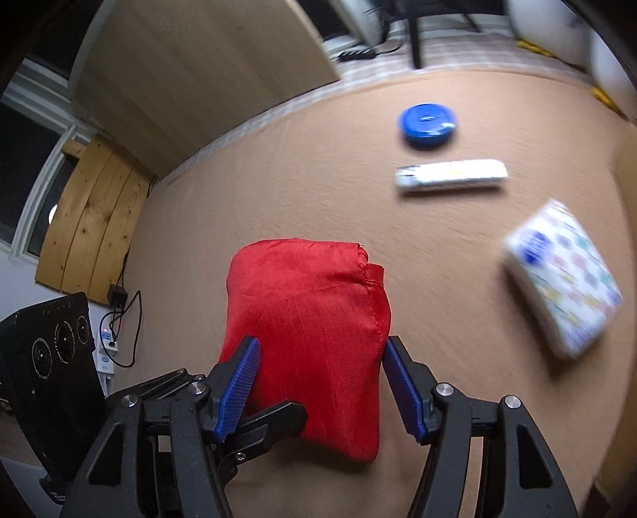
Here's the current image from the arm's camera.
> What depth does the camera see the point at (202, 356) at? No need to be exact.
23 cm from the camera.
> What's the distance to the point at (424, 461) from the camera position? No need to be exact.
11 cm, roughly.
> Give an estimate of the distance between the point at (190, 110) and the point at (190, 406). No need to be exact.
Looks like 47 cm.
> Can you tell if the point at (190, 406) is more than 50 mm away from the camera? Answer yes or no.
Yes
